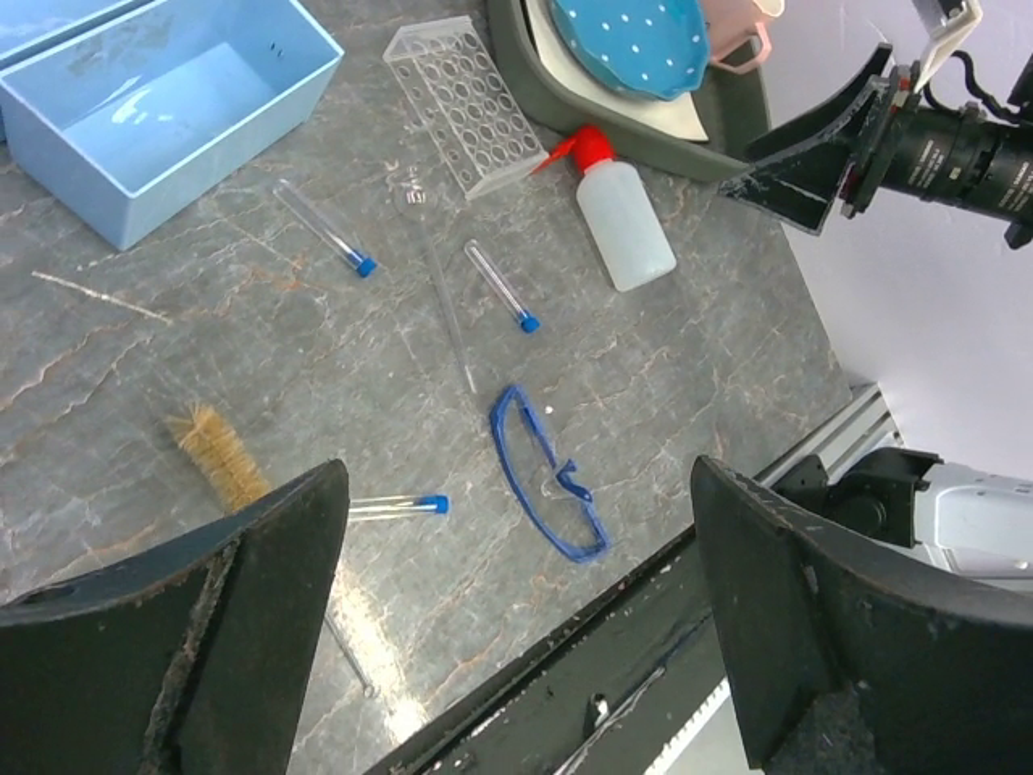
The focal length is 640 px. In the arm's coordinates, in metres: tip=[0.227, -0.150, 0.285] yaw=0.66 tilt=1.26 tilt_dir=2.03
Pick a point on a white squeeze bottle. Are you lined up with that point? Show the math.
White squeeze bottle: at (625, 226)
Spot straight below the gripper: (267, 547)
Error right in the picture ≈ 0.253 m
Error up in the picture ≈ 0.280 m
Picture right, in the arm's axes = (cos(yaw), sin(yaw)) = (cos(0.66), sin(0.66)) = (0.790, 0.613)
Picture up, in the arm's axes = (-sin(yaw), cos(yaw)) = (-0.613, 0.790)
Move = error right × picture right + error up × picture up = 0.253 × (0.790, 0.613) + 0.280 × (-0.613, 0.790) = (0.028, 0.376) m
Target = tip + move = (0.227, -0.150) + (0.028, 0.376) = (0.255, 0.226) m
Length of the move = √(0.028² + 0.376²) = 0.377 m
Lined up (within 0.02 m)? 0.377 ≥ 0.02, so no
